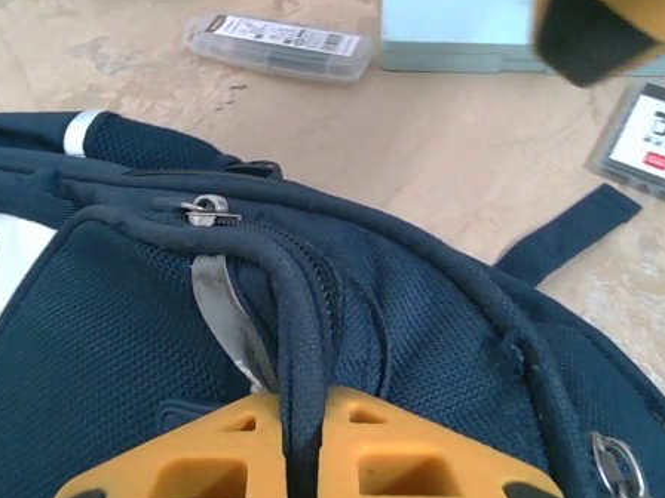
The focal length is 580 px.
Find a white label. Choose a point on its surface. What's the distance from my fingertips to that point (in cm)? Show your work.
Where the fingertips would meet: pixel (307, 424), depth ≈ 9.3 cm
White label: pixel (251, 30), depth ≈ 41.7 cm
Forward = object depth - fingertip depth = 41.7 - 9.3 = 32.4 cm
Right of the fingertips ≈ -3.3 cm
Down from the fingertips ≈ -16.3 cm
Distance = √(forward² + right² + down²) = √(32.4² + (-3.3)² + (-16.3)²) = 36.4 cm
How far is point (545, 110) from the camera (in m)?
0.37
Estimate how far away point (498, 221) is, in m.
0.32
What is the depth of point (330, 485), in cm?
6.3
